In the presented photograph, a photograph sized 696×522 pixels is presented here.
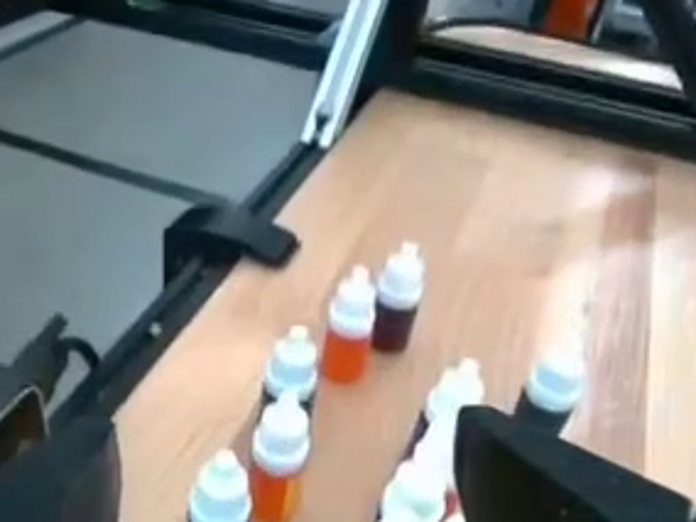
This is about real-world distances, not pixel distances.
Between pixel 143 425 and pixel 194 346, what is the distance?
0.049 meters

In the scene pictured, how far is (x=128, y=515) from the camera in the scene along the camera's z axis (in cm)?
24.9

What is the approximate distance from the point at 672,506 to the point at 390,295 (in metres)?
0.246

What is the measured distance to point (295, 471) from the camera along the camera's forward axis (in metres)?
0.248

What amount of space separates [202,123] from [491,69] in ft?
5.899

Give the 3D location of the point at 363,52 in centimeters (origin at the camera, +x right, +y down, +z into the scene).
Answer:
(0.7, -12.8, 50.4)

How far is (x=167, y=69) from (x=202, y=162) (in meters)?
0.654

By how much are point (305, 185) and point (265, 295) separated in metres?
0.107

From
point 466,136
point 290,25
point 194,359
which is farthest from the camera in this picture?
point 290,25

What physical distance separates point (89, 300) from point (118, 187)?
46.3 centimetres

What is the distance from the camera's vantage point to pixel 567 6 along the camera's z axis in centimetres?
234.8

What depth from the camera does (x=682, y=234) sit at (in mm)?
463

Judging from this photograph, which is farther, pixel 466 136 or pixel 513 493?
pixel 466 136

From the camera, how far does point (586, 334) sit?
1.226ft

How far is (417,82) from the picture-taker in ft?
1.865

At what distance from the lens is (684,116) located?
1.805 feet

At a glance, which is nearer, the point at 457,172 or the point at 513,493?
the point at 513,493

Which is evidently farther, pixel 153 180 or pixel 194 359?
pixel 153 180

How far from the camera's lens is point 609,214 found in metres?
0.470

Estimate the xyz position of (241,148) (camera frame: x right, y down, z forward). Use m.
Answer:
(-0.300, -0.310, 2.189)

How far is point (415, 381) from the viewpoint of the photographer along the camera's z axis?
32.9 centimetres

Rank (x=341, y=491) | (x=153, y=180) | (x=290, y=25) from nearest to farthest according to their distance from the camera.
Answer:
1. (x=341, y=491)
2. (x=290, y=25)
3. (x=153, y=180)

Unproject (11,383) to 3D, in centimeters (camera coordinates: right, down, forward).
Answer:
(-9.8, 3.5, 21.7)
